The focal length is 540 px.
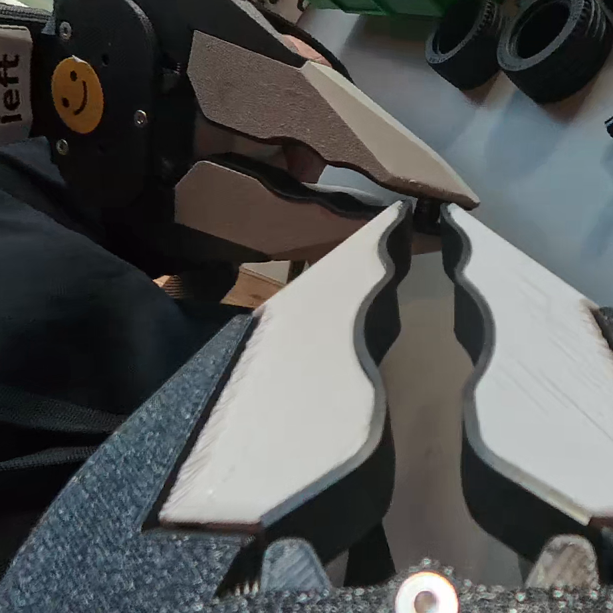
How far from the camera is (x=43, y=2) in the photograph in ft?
15.89

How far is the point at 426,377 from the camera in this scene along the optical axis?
0.21 meters

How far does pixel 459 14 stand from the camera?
24.3cm

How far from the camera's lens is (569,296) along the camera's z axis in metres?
0.09

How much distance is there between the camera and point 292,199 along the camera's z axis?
170mm

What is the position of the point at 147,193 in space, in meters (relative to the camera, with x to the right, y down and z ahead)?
(-0.052, -0.042, 0.205)

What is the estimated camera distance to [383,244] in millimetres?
114

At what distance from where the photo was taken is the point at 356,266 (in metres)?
0.11

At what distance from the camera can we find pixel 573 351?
0.263ft

